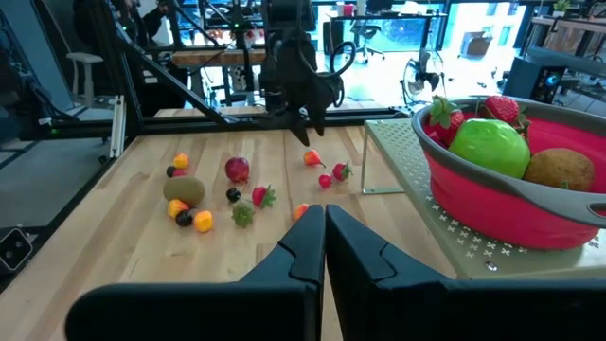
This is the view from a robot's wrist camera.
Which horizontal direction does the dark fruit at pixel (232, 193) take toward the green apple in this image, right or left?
right
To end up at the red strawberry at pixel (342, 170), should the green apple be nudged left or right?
left
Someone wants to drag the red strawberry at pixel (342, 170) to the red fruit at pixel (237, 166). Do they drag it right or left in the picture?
left
